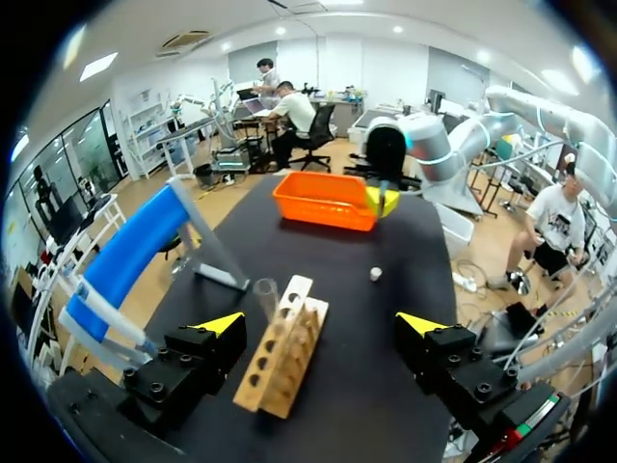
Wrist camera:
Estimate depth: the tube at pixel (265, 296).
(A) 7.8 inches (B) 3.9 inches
A
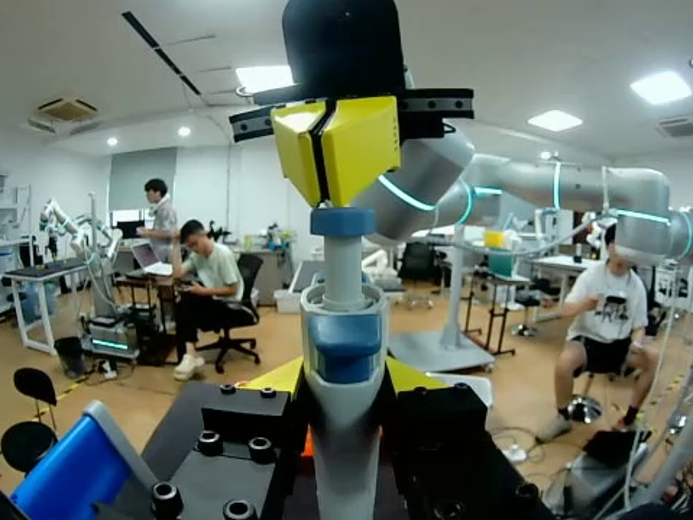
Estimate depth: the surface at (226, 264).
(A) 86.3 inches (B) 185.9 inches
A
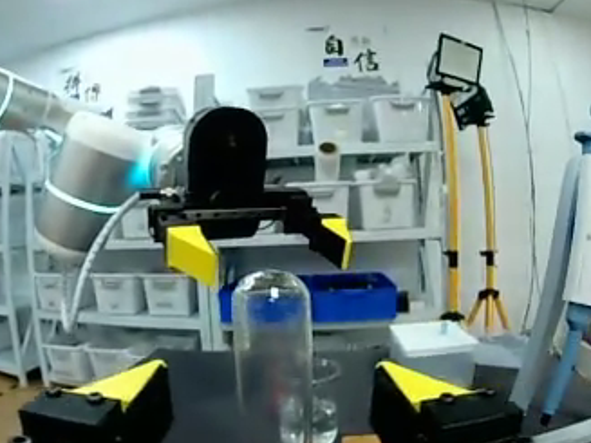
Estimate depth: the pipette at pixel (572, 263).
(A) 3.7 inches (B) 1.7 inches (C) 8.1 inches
C
